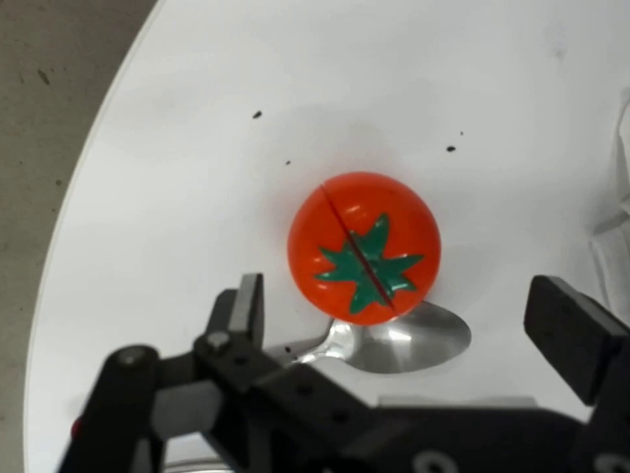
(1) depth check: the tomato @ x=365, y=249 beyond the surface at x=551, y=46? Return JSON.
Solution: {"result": false}
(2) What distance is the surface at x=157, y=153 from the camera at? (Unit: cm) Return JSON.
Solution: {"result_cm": 19.9}
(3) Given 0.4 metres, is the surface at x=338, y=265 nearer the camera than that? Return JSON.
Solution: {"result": true}
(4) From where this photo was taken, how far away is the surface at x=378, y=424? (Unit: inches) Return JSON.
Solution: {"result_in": 3.3}
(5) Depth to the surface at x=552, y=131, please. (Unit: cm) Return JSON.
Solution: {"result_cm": 20.3}
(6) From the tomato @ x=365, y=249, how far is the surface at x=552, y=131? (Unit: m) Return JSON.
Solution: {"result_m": 0.102}
